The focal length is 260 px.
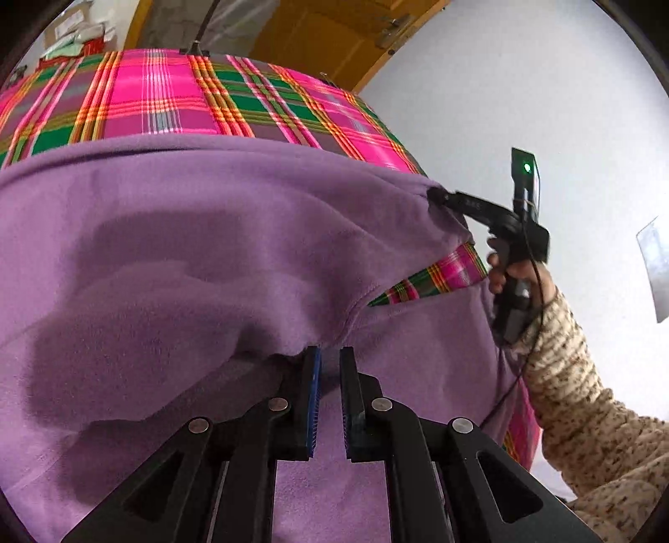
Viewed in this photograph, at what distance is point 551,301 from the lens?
8.24 inches

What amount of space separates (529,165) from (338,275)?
0.24m

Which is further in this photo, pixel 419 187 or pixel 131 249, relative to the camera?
pixel 419 187

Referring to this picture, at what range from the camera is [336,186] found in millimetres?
185

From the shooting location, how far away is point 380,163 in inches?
12.10

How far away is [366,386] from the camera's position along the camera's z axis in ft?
0.31

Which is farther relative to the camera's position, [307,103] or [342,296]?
[307,103]

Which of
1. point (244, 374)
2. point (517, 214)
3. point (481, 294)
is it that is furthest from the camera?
point (481, 294)

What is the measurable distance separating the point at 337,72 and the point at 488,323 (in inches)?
39.40

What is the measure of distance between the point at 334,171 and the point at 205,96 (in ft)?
0.55

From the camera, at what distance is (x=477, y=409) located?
20.1 cm

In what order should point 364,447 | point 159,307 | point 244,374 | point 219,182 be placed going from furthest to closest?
1. point 219,182
2. point 244,374
3. point 159,307
4. point 364,447

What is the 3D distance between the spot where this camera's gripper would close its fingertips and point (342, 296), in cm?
3.6

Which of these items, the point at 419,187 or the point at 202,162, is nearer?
the point at 202,162

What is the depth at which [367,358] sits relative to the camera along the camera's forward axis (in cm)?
15.1

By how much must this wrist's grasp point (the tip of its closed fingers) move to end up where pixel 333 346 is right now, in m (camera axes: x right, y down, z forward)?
(0.001, -0.002, 0.009)

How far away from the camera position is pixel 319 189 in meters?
0.18

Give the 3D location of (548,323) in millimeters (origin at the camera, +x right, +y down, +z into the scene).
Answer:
(241, 40, 211)

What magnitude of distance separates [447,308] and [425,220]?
0.304 feet

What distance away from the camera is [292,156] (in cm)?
17.0

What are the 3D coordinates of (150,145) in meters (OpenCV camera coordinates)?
(-0.113, -0.088, 0.112)

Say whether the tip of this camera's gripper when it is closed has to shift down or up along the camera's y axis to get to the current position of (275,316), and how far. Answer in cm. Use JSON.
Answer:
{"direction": "up", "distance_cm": 2.0}

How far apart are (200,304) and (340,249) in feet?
0.30

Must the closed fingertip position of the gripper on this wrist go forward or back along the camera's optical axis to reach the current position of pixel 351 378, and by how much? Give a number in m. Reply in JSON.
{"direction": "back", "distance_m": 0.032}

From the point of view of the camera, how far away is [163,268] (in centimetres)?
9.6

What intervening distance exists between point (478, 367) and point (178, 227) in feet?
0.90

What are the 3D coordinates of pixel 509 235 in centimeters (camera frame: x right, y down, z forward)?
(17.9, -5.2, 21.4)
